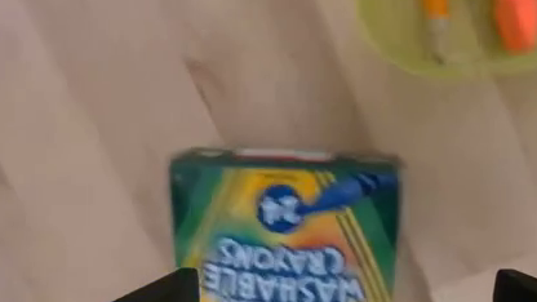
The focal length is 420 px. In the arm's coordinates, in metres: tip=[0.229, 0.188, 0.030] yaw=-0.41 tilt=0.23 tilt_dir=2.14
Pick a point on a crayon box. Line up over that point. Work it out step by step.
Crayon box: pixel (287, 214)
Spot straight below the gripper: (358, 258)
Offset right in the picture ≈ -0.022 m
Offset up in the picture ≈ 0.012 m
Picture right, in the arm's axes = (cos(yaw), sin(yaw)) = (cos(-0.41), sin(-0.41)) = (0.917, -0.399)
Picture up, in the arm's axes = (-sin(yaw), cos(yaw)) = (0.399, 0.917)
Move = offset right * picture right + offset up * picture up = -0.022 * (0.917, -0.399) + 0.012 * (0.399, 0.917) = (-0.015, 0.020) m
Target = tip + move = (0.229, 0.188) + (-0.015, 0.020) = (0.214, 0.208) m
Length of the move = sqrt((-0.015)^2 + 0.020^2) = 0.025 m
Lined up before moving (within 0.02 m)? 0.025 >= 0.02, so no
